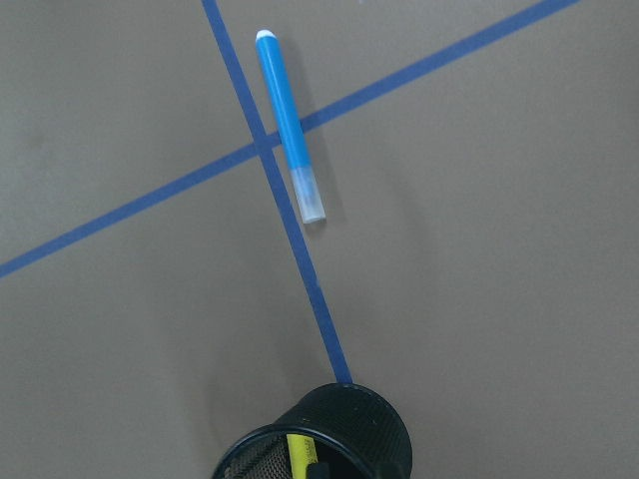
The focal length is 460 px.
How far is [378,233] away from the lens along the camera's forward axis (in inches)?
11.60

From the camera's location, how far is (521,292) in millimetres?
269

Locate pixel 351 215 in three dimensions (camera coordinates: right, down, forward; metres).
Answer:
(0.021, -0.017, 0.300)

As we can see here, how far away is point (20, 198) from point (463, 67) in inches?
14.00

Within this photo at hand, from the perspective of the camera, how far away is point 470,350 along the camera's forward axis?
0.275 m

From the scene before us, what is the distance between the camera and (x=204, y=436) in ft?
1.053

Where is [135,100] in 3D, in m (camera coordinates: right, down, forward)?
(-0.140, -0.108, 0.353)

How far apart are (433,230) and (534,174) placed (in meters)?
0.066

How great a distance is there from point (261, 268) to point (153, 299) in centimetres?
8.8

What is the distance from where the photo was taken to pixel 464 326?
0.277 m

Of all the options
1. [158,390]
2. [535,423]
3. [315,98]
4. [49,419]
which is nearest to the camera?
[535,423]

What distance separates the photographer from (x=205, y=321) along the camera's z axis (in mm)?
326

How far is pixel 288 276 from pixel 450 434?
13.9cm

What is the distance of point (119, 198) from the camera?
35.2cm

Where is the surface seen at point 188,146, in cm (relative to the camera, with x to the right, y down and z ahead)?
(-9.6, -7.0, 33.7)

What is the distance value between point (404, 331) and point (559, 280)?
93 millimetres

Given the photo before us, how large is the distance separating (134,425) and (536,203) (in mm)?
312

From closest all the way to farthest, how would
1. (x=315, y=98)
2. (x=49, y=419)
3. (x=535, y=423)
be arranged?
(x=535, y=423) → (x=315, y=98) → (x=49, y=419)

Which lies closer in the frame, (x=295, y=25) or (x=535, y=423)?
(x=535, y=423)

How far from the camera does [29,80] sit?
0.385 m

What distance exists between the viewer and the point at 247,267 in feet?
1.046

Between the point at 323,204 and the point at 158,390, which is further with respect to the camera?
the point at 158,390

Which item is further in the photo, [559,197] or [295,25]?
[295,25]
